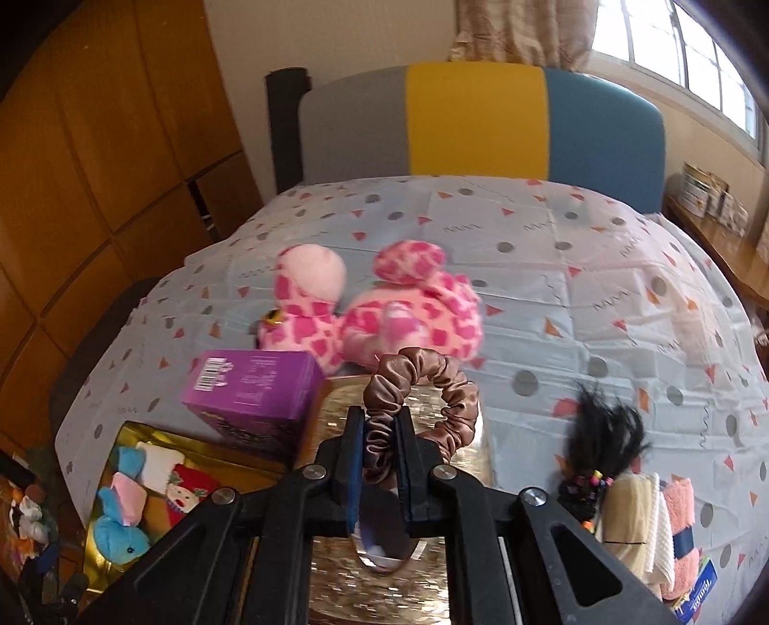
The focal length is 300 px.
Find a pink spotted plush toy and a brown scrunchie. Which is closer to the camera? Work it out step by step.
Pink spotted plush toy: pixel (436, 313), depth ≈ 25.3 cm
Brown scrunchie: pixel (399, 372), depth ≈ 12.4 cm
Comparison: 12.4 < 25.3
Closer: brown scrunchie
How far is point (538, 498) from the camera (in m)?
0.061
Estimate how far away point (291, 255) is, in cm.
27.1
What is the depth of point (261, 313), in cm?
42.7
